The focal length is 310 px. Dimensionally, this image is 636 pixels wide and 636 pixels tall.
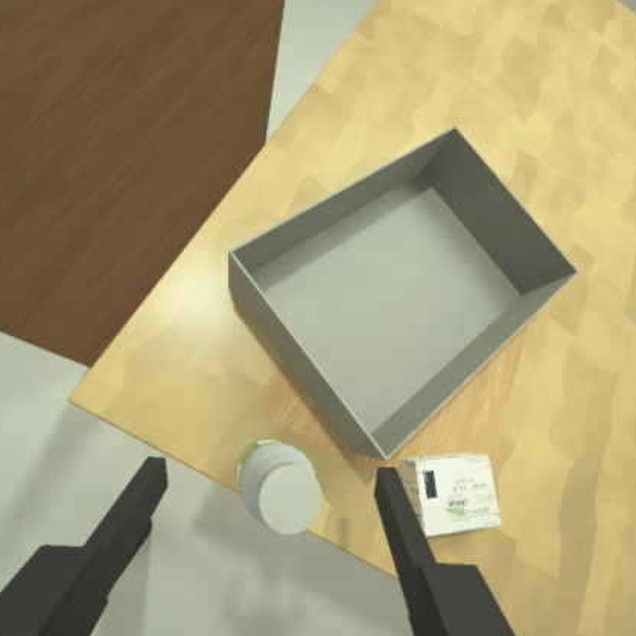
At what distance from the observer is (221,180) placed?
3.526 feet

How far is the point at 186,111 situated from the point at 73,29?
0.315 m

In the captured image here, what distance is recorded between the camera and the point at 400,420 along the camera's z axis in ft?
0.842

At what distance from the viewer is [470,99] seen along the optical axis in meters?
0.477

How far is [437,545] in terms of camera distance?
0.259 m

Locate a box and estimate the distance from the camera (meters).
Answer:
[451, 492], 0.251 meters

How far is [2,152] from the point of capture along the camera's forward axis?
392mm

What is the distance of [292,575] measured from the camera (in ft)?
2.709

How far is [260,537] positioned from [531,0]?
1.313 meters

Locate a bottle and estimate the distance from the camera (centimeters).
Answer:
(280, 487), 13.4 centimeters

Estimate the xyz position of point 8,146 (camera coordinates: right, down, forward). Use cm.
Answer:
(-41.3, -21.8, 39.7)

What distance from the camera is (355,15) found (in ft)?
5.791

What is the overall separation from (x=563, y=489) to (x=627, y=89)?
26.18 inches

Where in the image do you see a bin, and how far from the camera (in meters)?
[399, 288], 0.334 meters

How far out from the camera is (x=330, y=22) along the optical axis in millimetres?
1697

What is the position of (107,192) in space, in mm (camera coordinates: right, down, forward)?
(-423, -235, 600)

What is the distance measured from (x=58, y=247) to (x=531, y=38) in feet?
2.844
